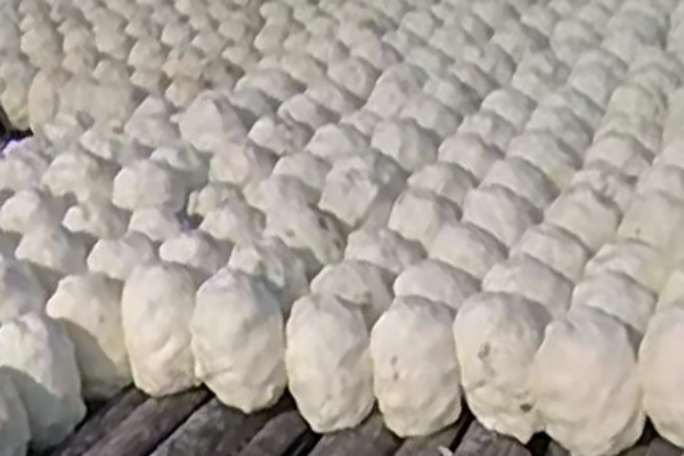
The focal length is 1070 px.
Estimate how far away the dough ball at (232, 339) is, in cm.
93.3
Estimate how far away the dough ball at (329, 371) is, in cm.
92.2
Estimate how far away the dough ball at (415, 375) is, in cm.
91.0
